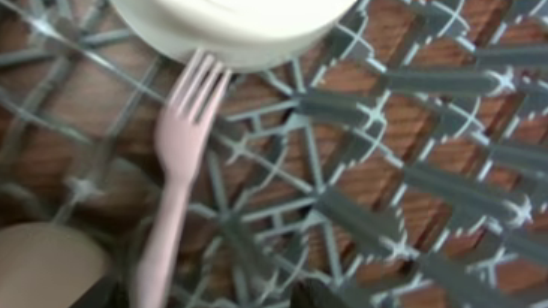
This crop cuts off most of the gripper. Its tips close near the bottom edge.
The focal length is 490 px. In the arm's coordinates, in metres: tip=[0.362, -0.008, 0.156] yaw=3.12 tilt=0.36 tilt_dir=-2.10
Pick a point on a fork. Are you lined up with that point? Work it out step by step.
Fork: pixel (187, 117)
Where the gripper would land: (163, 183)
Gap right in the picture ~ 0.007 m
Gap up in the picture ~ 0.028 m
Picture right, in the arm's axes = (cos(yaw), sin(yaw)) = (cos(3.12), sin(3.12)) = (-1.000, 0.022)
Picture up, in the arm's axes = (-sin(yaw), cos(yaw)) = (-0.022, -1.000)
Move = gap right * picture right + gap up * picture up = 0.007 * (-1.000, 0.022) + 0.028 * (-0.022, -1.000) = (-0.008, -0.028) m
Target = tip + move = (0.362, -0.008) + (-0.008, -0.028) = (0.354, -0.036) m
Distance to move = sqrt((-0.008)**2 + (-0.028)**2) = 0.029 m
Lined up (within 0.02 m)? 0.029 >= 0.02, so no
